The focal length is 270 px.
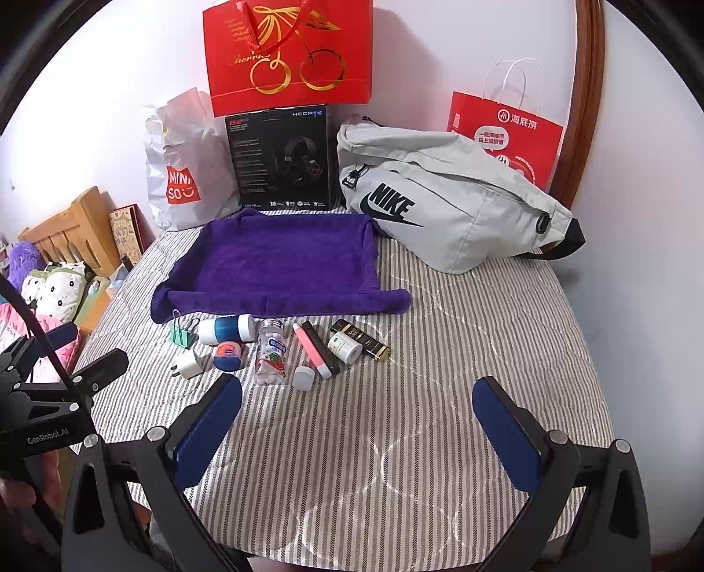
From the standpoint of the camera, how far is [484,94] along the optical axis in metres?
0.410

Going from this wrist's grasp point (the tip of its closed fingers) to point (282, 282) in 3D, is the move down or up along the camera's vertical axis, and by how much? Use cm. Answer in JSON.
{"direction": "up", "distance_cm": 6.3}

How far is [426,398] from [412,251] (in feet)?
0.843

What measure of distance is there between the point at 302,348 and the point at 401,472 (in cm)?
19.3

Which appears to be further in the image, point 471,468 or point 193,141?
point 193,141

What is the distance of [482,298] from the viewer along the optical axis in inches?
15.65

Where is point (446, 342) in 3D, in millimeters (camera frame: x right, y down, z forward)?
(117, 57, 344)

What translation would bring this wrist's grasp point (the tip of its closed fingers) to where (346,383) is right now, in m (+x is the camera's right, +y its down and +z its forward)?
(-0.015, 0.062, 0.177)

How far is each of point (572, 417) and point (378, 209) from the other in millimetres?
456

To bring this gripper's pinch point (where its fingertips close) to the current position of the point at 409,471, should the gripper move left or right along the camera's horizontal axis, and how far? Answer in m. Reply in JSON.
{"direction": "right", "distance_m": 0.052}

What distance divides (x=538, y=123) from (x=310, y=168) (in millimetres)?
474

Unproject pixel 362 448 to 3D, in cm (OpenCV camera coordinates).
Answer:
(0.5, 15.6, 25.3)

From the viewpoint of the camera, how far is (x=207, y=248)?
464mm

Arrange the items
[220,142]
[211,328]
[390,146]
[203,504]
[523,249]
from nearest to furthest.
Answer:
[203,504] < [211,328] < [523,249] < [390,146] < [220,142]

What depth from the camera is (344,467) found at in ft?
0.785

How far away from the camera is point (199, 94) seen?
0.370 metres

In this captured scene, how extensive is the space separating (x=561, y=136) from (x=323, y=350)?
61.1 centimetres

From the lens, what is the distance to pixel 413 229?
420mm

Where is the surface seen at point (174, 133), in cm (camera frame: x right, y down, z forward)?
(-33.6, -30.3, 34.2)

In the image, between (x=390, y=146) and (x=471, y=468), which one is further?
(x=390, y=146)

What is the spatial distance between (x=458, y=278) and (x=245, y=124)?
49.6cm

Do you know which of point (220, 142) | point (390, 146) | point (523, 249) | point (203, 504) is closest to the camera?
point (203, 504)

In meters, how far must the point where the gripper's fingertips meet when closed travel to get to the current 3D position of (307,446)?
0.180

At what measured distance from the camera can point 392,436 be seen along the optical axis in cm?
26.2

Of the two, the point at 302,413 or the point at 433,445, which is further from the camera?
the point at 302,413

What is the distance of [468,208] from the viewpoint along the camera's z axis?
0.343m

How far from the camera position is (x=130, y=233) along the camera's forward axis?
67.6cm
